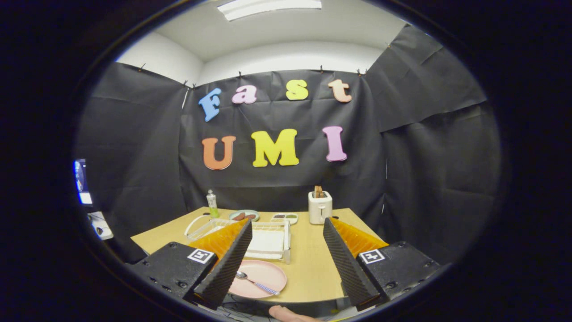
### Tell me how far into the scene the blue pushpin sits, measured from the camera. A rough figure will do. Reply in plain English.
This photo doesn't show any blue pushpin.

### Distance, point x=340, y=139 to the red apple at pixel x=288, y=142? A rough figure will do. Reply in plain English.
I don't see any red apple in this image.

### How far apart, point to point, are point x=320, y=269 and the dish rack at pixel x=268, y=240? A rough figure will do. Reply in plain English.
The straight-line distance between point x=320, y=269 and the dish rack at pixel x=268, y=240 is 28 cm.

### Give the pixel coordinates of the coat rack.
I'd need a view that shows the coat rack, and this one doesn't.

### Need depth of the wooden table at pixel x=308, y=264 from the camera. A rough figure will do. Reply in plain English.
In camera coordinates, the wooden table at pixel x=308, y=264 has a depth of 36 cm.

